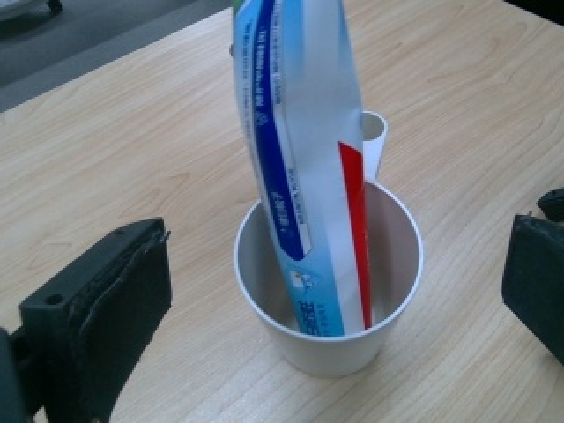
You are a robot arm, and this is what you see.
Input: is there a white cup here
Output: Yep.
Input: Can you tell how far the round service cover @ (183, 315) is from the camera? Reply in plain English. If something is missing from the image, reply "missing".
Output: missing
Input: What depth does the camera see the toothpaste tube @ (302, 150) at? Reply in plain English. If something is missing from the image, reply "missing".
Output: That's 139 mm.
